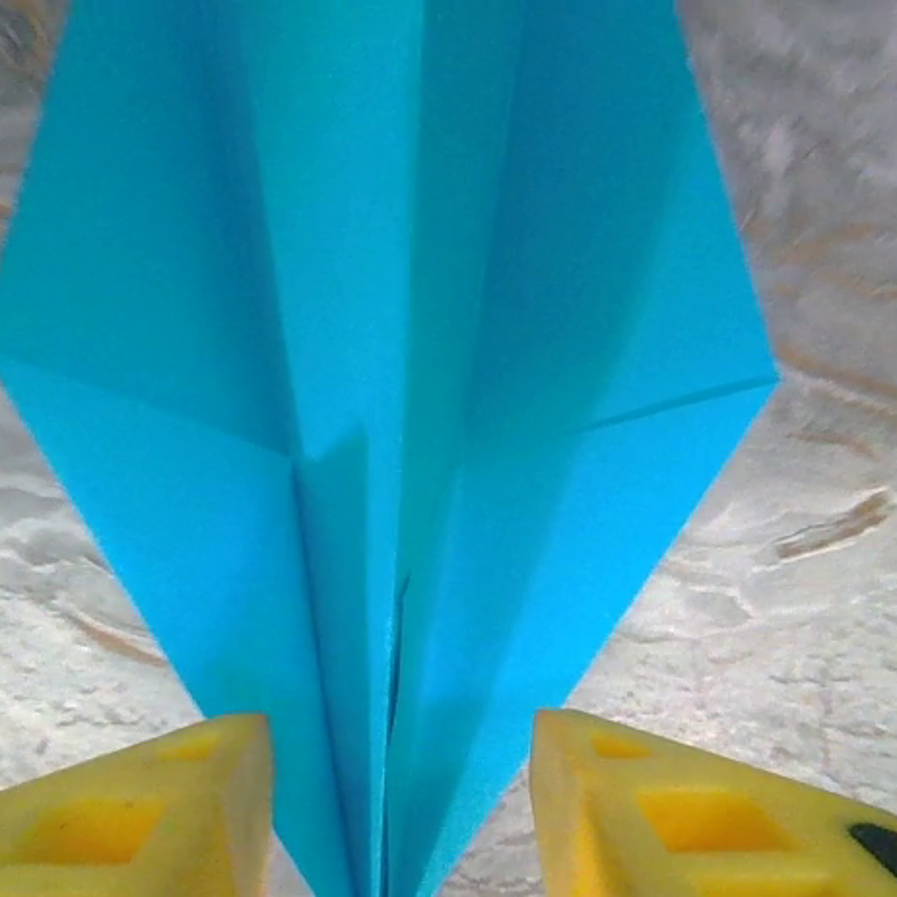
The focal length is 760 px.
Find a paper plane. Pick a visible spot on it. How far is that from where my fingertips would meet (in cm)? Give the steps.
Where the fingertips would meet: at (398, 753), depth ~ 9.3 cm
Paper plane: at (379, 389), depth ~ 11.1 cm
Forward = object depth - fingertip depth = 11.1 - 9.3 = 1.8 cm
Right of the fingertips ~ -0.3 cm
Down from the fingertips ~ -4.6 cm
Straight-line distance = sqrt(forward**2 + right**2 + down**2) = sqrt(1.8**2 + (-0.3)**2 + (-4.6)**2) = 4.9 cm
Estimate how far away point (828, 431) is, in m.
0.143
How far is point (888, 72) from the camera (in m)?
0.137
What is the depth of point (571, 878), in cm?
7.5
